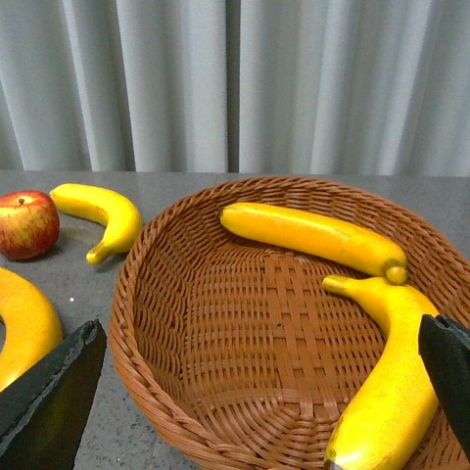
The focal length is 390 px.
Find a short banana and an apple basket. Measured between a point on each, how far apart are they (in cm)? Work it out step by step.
Short banana: pixel (332, 239), depth ≈ 36.6 cm
Apple basket: pixel (243, 361), depth ≈ 28.4 cm
Offset in the image plane ≈ 12.6 cm
Depth offset = 36.6 − 28.4 = 8.2 cm
Distance = √(offset in the image plane² + depth offset²) = √(12.6² + 8.2²) = 15.0 cm
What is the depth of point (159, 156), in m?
0.66
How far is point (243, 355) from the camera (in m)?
0.29
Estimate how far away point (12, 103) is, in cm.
60.4
